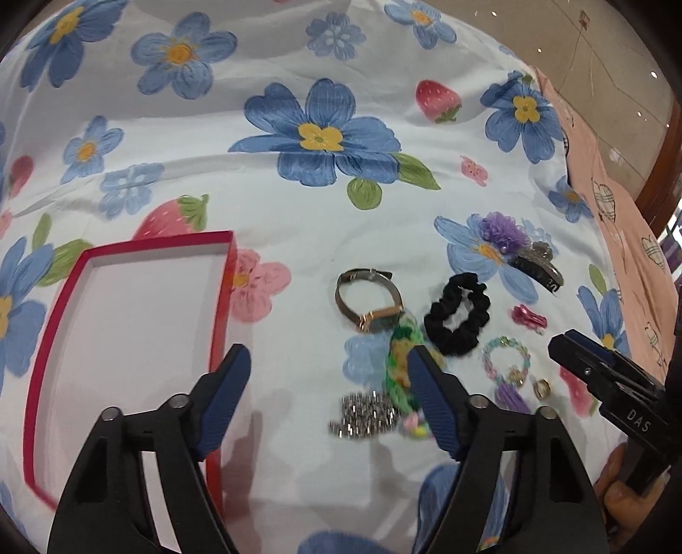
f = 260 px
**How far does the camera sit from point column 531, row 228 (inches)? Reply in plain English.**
The camera sees point column 531, row 228 at a depth of 15.5 inches.

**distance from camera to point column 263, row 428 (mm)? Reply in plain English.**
The z-distance from the camera to point column 263, row 428 is 159 millimetres.

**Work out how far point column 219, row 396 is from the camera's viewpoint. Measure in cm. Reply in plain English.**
From the viewpoint of this photo, point column 219, row 396 is 8.0 centimetres away.

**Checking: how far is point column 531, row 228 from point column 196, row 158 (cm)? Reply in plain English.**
The actual distance between point column 531, row 228 and point column 196, row 158 is close to 59.3 centimetres.

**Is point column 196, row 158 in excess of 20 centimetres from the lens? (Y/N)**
Y

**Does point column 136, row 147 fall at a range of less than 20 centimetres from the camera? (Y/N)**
N

